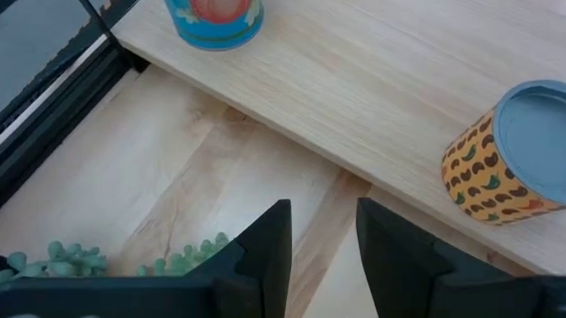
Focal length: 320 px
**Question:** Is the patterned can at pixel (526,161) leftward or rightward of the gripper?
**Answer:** right

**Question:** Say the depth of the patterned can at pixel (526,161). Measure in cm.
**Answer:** 15.3

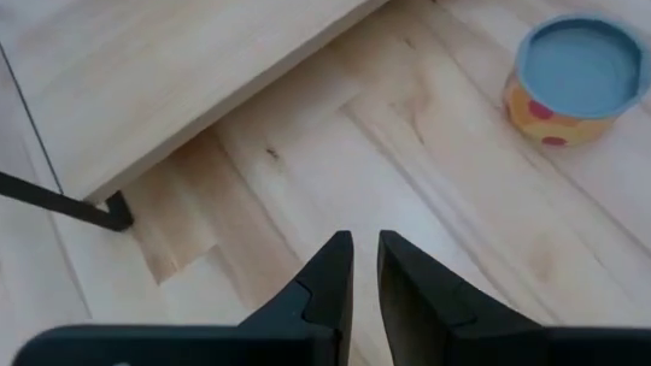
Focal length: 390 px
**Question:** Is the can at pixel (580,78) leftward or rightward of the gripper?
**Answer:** right

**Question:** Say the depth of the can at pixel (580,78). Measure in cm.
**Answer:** 20.4

